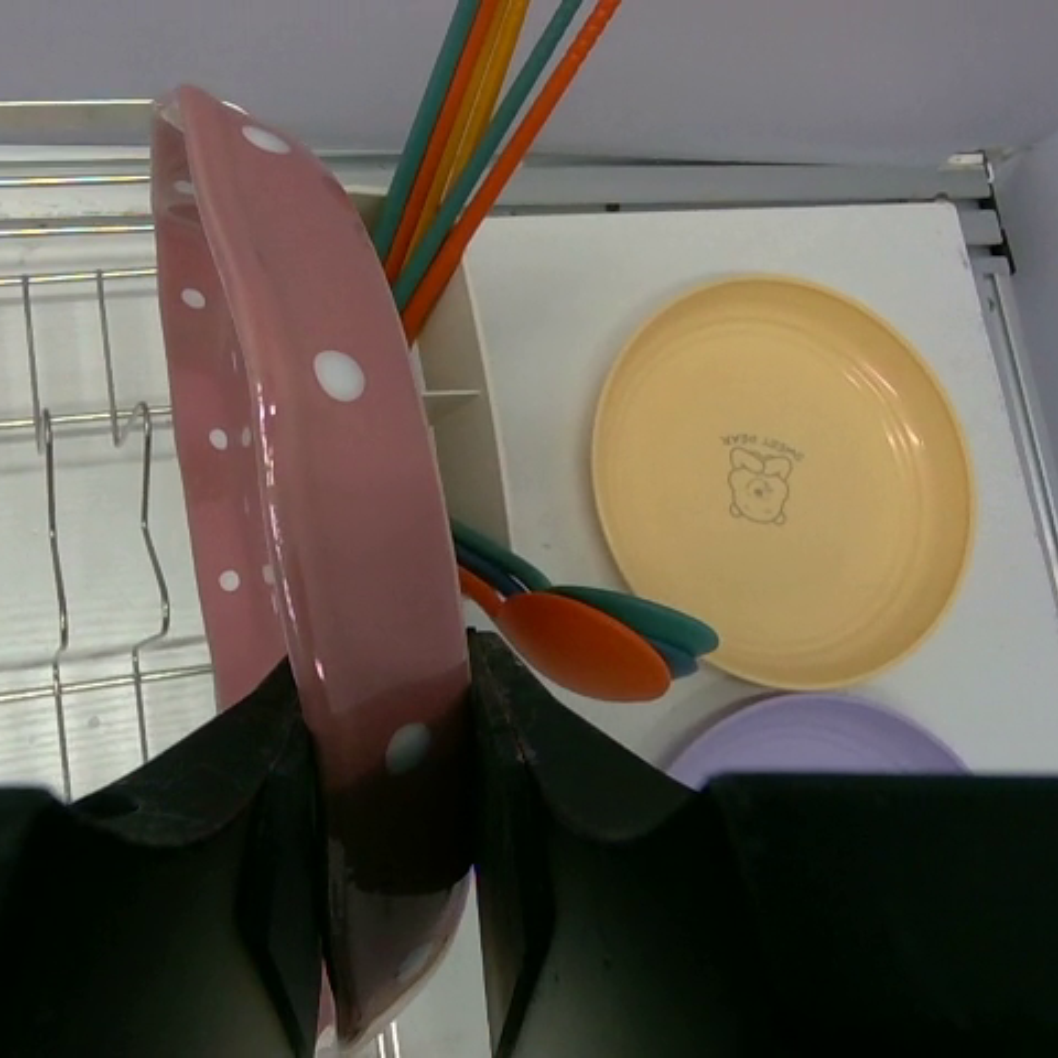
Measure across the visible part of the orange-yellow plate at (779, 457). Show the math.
Actual span ≈ 19.7 cm
Opposite edges: (636, 338), (936, 621)
Span in the image = √((936 − 636)² + (621 − 338)²) = 412 px
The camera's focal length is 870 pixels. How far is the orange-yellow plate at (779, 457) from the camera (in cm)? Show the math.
Distance = focal length × actual span ÷ span in the image = 870 × 19.7 ÷ 412 = 41.6 cm
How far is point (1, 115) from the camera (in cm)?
27.7
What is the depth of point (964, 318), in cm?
47.0
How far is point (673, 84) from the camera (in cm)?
40.3
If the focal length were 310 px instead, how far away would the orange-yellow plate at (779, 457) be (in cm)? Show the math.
Distance = focal length × actual span ÷ span in the image = 310 × 19.7 ÷ 412 = 14.8 cm
